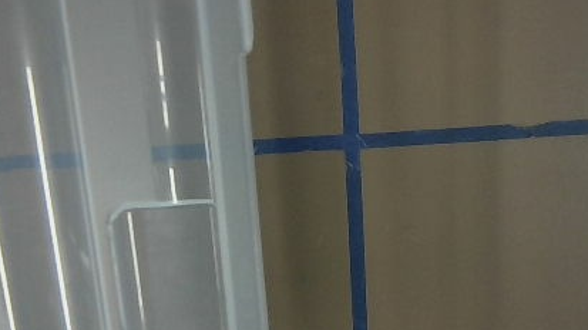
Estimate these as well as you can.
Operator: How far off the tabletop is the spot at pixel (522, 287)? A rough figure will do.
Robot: Around 0.00 m.
